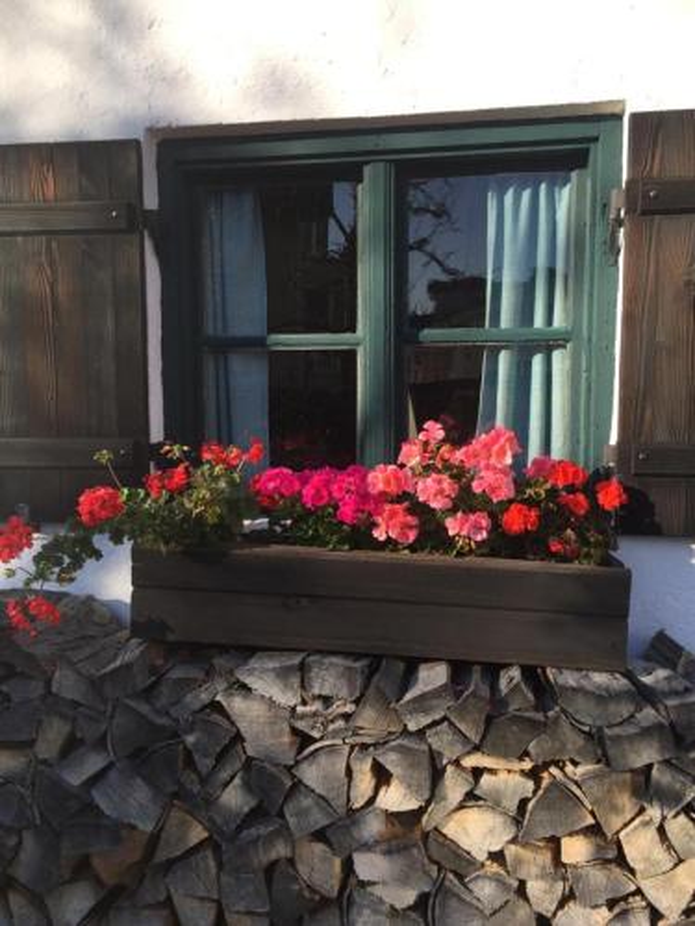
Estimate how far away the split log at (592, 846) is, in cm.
190.4
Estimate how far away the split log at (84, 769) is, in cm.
208.4
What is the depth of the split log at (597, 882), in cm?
189.8
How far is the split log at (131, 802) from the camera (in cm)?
203.9
